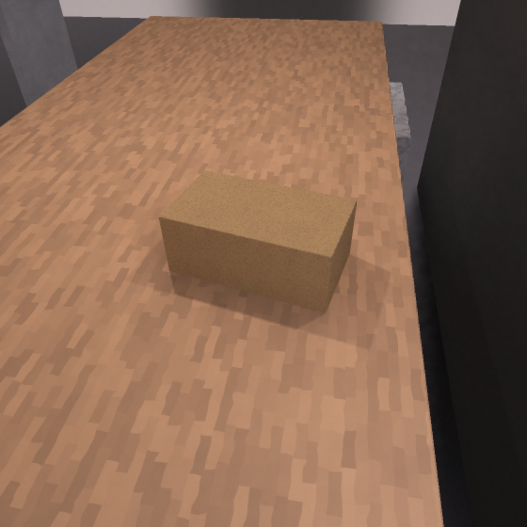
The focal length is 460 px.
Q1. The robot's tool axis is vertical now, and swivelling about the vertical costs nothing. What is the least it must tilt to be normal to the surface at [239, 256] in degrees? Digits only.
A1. 90

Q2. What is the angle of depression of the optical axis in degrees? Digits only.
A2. 41

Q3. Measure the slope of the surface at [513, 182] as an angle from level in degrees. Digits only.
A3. 90

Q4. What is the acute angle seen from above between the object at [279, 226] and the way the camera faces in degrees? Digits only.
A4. 67

